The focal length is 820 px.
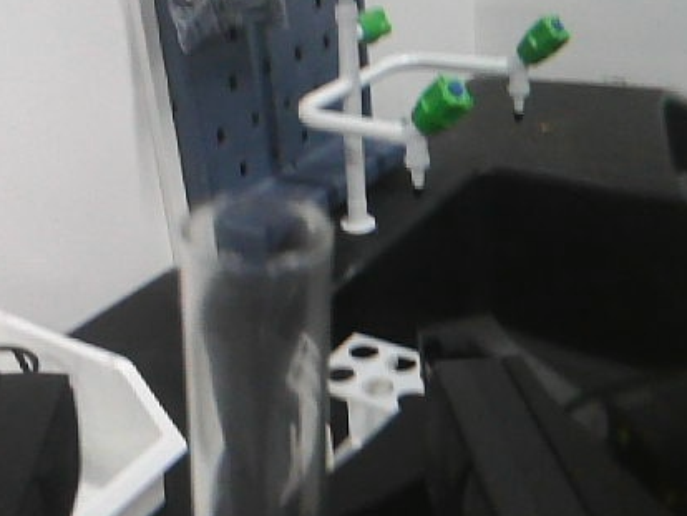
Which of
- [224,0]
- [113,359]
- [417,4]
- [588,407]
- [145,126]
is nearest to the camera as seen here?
[588,407]

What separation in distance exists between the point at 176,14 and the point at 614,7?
885 mm

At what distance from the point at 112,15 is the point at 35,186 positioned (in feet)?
0.638

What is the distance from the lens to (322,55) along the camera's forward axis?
42.62 inches

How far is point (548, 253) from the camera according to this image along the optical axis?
3.485 ft

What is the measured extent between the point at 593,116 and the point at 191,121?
2.235 feet

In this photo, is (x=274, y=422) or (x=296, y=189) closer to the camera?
(x=274, y=422)

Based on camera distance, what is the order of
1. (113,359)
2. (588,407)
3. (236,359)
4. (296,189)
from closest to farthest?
(236,359) → (588,407) → (113,359) → (296,189)

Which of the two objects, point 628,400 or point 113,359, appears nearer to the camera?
point 628,400

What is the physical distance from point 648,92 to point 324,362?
4.616 ft

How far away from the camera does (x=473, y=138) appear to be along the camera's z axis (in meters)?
1.247

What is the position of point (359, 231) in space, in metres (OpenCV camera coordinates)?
(0.020, -0.032, 1.005)

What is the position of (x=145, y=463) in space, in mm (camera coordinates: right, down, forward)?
(-139, 145, 573)

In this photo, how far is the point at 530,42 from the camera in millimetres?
911

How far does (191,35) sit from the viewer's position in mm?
794

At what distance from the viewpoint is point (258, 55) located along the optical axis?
972mm

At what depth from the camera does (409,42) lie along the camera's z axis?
1.360 m

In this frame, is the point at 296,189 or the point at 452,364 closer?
the point at 452,364

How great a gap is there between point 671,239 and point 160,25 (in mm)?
614

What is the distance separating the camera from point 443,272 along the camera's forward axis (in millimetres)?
1088

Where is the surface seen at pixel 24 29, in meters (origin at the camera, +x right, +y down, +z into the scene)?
(-0.297, -0.214, 0.727)

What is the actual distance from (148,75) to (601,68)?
89.4cm

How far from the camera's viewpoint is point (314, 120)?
0.847 metres
